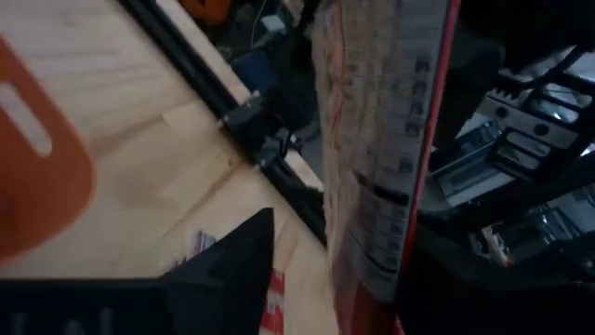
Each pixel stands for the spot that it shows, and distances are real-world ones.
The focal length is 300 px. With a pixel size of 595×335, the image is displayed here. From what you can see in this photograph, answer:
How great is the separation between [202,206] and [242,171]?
135 millimetres

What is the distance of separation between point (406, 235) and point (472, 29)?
0.171 meters

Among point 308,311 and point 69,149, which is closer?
point 69,149

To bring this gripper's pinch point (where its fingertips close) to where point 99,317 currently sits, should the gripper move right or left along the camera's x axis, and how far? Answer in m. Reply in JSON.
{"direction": "left", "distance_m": 0.034}

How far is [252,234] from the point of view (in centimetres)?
8.1

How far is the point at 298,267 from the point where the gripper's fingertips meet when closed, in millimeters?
469

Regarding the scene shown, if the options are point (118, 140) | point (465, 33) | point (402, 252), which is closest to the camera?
point (402, 252)

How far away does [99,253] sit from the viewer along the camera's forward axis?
0.995ft

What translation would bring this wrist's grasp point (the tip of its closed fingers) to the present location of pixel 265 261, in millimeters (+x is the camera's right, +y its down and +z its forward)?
(-20, 8, -21)

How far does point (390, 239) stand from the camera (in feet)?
0.243

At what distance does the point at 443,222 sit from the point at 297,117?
0.344 m

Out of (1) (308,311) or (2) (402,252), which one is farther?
(1) (308,311)

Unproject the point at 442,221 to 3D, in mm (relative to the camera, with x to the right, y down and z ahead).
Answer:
(274, 99, 578)

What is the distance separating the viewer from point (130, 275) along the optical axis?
1.035 ft

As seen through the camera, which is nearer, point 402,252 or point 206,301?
point 206,301

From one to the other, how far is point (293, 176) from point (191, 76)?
286 millimetres

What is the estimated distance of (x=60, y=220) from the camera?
21.0 centimetres

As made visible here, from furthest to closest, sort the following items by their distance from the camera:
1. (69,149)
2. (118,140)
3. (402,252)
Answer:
(118,140)
(69,149)
(402,252)

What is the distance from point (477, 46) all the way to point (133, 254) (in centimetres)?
36.6

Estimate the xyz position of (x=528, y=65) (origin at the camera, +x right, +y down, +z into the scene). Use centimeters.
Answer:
(16.3, -7.5, 21.2)

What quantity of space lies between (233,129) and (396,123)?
532 mm

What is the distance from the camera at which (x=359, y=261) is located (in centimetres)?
8.7

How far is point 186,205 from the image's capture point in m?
0.421

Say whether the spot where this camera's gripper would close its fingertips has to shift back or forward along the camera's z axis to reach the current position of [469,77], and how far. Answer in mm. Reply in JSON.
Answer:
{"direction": "forward", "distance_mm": 51}

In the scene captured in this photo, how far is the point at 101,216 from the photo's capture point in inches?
12.73

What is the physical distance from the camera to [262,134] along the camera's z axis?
1.897 ft

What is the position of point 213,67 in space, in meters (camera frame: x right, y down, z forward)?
(-0.192, -0.229, 0.666)
